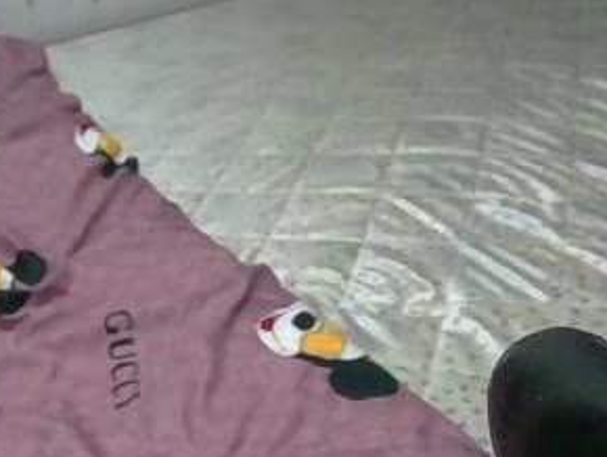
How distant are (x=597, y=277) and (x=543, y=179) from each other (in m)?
0.186

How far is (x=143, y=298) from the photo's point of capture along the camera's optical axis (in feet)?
2.422

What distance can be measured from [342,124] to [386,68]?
198 millimetres

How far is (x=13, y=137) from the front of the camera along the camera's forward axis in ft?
3.398

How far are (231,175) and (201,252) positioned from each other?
221 mm

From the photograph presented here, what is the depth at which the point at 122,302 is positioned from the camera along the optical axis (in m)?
0.733

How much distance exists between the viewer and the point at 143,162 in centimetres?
105.5

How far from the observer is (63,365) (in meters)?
0.666

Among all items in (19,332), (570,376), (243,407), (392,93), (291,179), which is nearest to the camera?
(570,376)

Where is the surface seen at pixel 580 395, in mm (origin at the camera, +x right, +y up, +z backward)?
(27, -16, -87)

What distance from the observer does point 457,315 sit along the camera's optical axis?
75.5cm

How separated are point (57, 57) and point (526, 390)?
143.0cm

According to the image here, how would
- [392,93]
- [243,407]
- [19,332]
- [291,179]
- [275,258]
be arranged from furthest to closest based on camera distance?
[392,93], [291,179], [275,258], [19,332], [243,407]

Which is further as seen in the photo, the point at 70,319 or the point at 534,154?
the point at 534,154

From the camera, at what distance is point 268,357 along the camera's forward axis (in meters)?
0.670

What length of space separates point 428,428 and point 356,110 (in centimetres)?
62.1

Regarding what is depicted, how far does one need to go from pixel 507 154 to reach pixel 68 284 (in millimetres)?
522

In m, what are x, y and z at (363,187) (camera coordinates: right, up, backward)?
(0.062, 0.043, -0.965)

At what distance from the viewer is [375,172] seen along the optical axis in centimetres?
99.4

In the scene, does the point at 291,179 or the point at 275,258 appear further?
the point at 291,179

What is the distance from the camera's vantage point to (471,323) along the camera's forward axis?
0.745 meters

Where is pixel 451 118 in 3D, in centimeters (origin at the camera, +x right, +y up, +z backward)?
(17.6, 13.1, -110.6)

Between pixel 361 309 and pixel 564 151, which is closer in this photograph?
pixel 361 309
